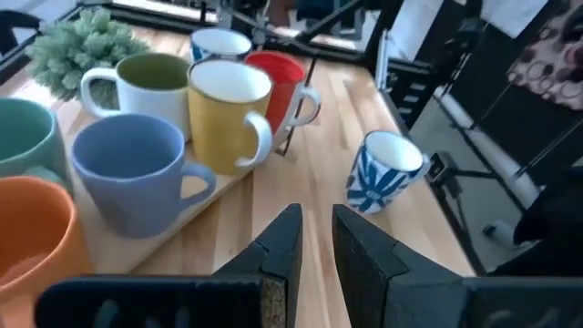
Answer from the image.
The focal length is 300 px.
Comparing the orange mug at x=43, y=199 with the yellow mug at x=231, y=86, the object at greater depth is the yellow mug.
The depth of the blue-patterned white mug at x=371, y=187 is 40.4cm.
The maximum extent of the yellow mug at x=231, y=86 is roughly 13.8cm.
